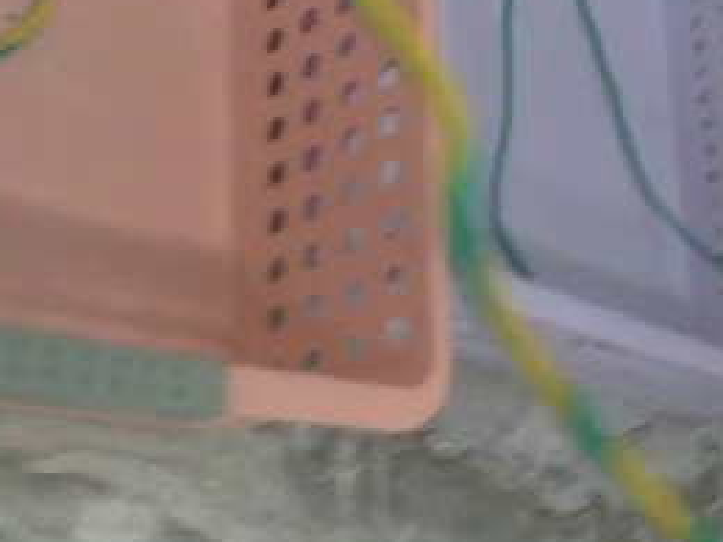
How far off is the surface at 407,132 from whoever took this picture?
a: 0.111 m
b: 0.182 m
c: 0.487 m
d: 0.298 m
d
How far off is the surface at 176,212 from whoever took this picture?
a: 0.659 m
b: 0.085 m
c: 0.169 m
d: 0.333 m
d
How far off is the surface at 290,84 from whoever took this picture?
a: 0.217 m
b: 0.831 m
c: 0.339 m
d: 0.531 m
c
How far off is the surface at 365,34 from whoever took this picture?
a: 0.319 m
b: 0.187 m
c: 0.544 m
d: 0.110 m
a
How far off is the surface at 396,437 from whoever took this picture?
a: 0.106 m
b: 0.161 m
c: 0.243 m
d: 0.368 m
d
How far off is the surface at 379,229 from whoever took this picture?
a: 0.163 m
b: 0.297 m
b
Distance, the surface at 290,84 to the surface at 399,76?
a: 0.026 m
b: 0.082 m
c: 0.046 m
c
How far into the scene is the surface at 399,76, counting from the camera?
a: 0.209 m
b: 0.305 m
b
